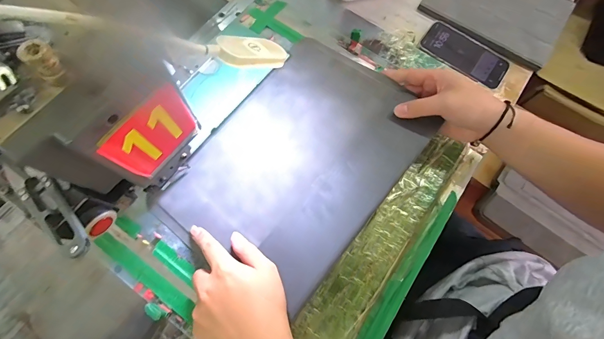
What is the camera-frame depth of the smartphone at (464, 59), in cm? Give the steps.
Edges: (426, 32), (503, 78)
Physical size parallel to the image plane ≈ 15.3 cm
Size in the image = √((503 - 426)² + (78 - 32)²) = 90 px
Focal length ≈ 300 px
Depth = focal length × physical size / size in the image = 300 × 15.3 / 90 = 51.0 cm
